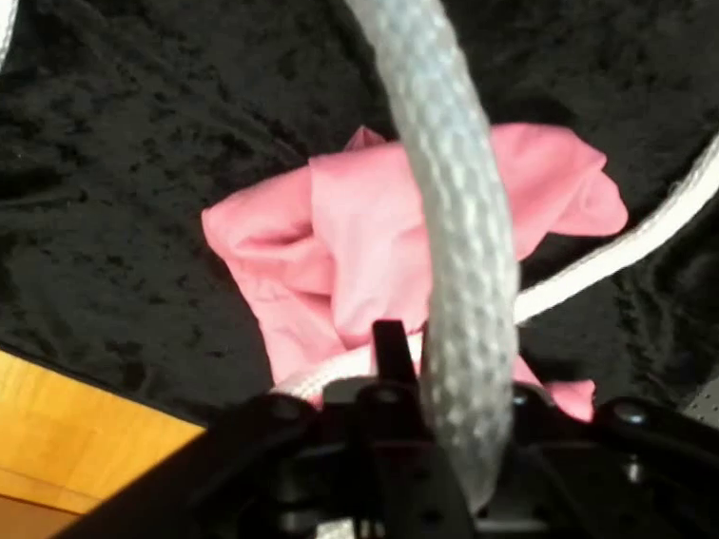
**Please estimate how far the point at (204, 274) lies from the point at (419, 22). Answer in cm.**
Looks like 27.2 centimeters.

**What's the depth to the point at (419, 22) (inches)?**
Close to 4.8 inches.

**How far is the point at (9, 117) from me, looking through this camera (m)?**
Depth: 0.318 meters.

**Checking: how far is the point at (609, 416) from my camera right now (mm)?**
130 millimeters or so.

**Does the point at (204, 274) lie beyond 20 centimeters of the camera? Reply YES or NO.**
YES

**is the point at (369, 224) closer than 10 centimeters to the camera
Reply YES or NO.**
NO

